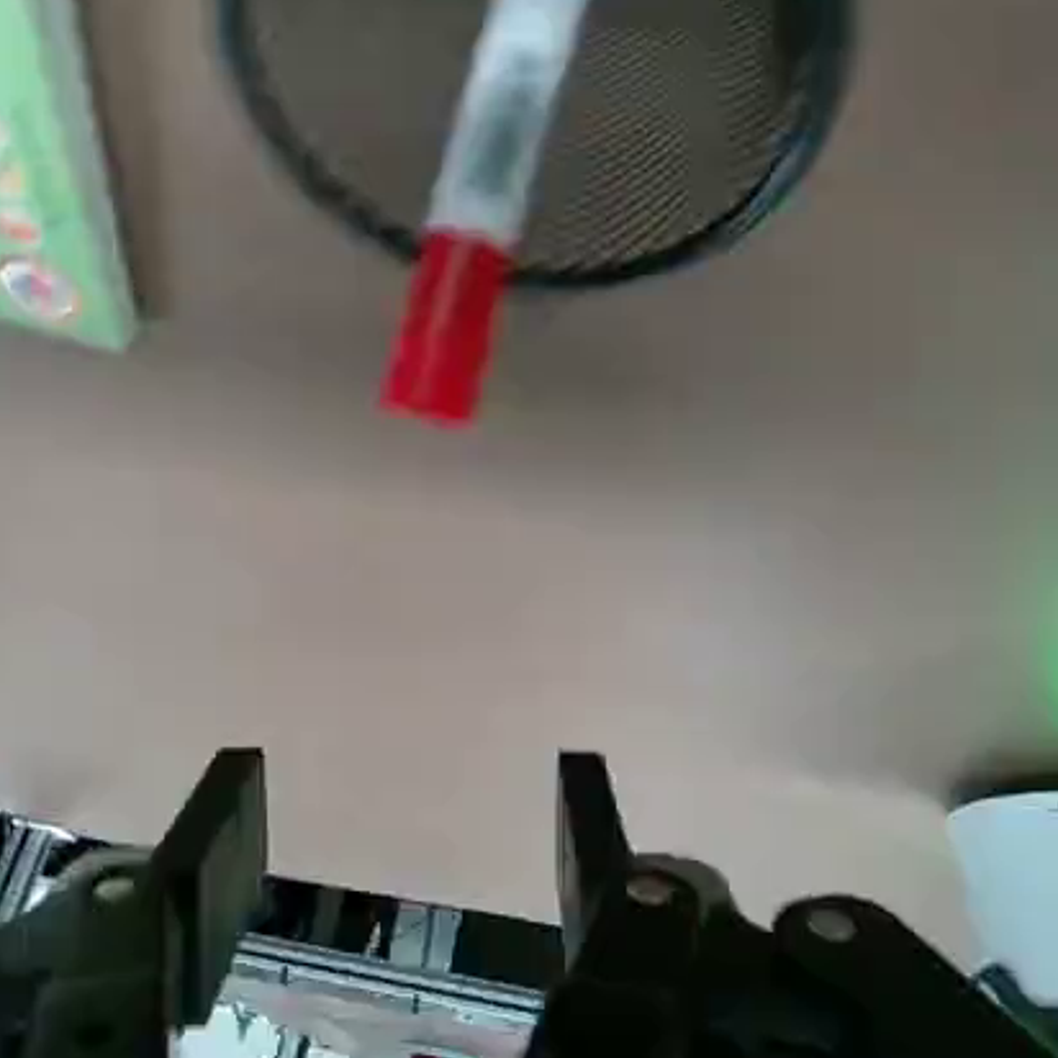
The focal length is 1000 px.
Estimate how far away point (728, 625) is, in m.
0.47
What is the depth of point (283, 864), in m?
1.23
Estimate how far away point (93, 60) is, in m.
0.28
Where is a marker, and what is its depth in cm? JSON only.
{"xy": [502, 116], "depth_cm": 19.7}
